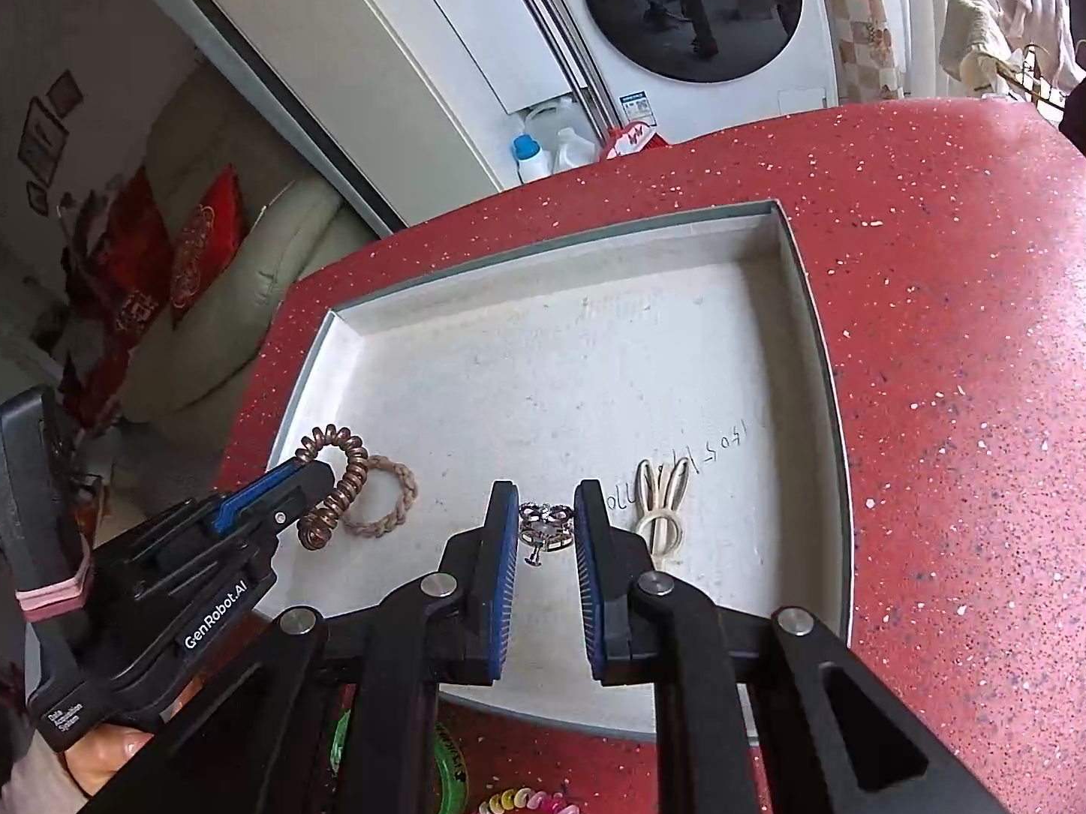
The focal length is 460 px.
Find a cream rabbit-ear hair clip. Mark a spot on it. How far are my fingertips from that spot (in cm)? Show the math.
Where the fingertips would meet: at (545, 507), depth ≈ 12.9 cm
Cream rabbit-ear hair clip: at (660, 499), depth ≈ 16.8 cm
Ahead = object depth - fingertip depth = 16.8 - 12.9 = 3.9 cm
Right of the fingertips ≈ 4.4 cm
Down from the fingertips ≈ 0.9 cm
Straight-line distance = sqrt(ahead^2 + right^2 + down^2) = sqrt(3.9^2 + 4.4^2 + 0.9^2) = 5.9 cm
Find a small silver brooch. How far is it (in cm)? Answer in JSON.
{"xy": [544, 525], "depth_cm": 13.4}
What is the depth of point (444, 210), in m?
0.99
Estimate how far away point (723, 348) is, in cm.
19.1
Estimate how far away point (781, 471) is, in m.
0.15
